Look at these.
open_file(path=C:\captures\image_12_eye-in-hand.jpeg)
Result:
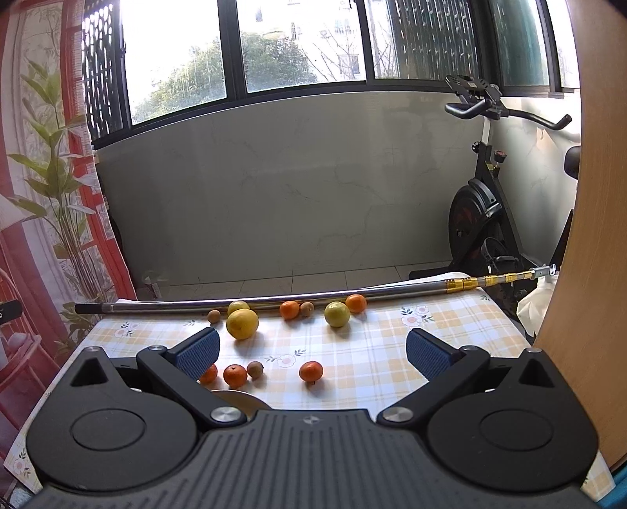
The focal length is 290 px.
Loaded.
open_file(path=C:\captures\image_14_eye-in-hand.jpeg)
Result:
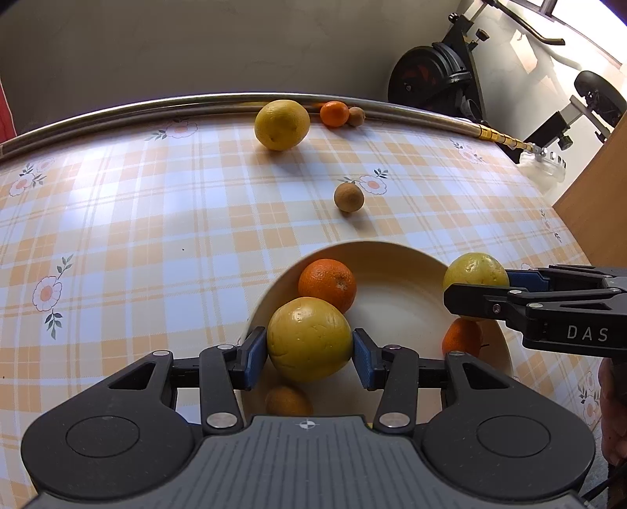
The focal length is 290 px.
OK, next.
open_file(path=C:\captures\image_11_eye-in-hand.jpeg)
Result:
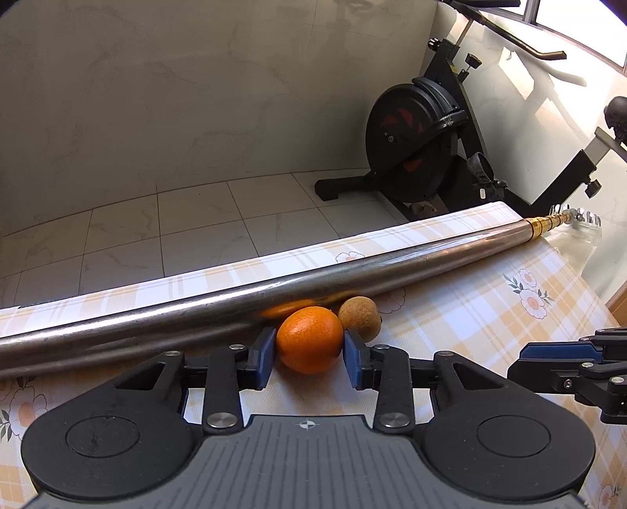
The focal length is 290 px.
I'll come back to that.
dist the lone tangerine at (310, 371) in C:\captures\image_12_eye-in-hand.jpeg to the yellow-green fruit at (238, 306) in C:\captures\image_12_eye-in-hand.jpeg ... 221 mm
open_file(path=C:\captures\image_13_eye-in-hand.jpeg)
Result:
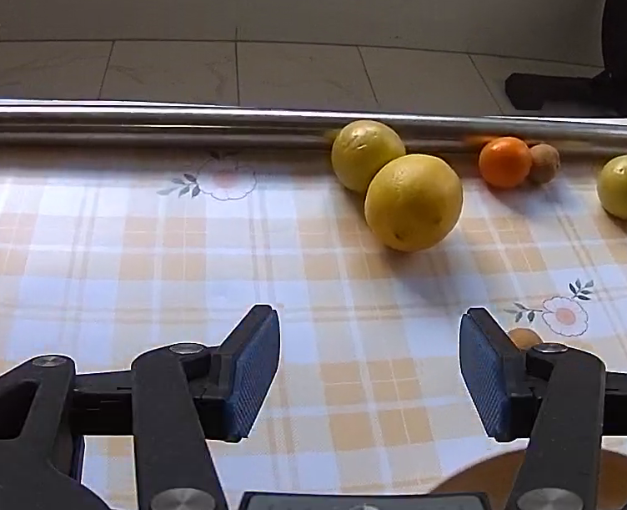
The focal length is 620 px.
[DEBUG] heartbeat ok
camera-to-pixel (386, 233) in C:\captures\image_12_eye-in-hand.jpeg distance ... 1584 mm
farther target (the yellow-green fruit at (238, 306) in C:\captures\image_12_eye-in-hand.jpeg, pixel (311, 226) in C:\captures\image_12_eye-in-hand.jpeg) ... pixel (311, 226) in C:\captures\image_12_eye-in-hand.jpeg
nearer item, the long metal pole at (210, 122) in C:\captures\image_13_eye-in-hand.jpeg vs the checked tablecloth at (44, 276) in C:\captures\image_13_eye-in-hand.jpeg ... the checked tablecloth
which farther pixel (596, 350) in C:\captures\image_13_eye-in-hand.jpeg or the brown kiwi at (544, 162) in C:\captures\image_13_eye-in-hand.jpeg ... the brown kiwi at (544, 162) in C:\captures\image_13_eye-in-hand.jpeg
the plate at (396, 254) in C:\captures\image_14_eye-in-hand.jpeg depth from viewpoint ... 216 mm
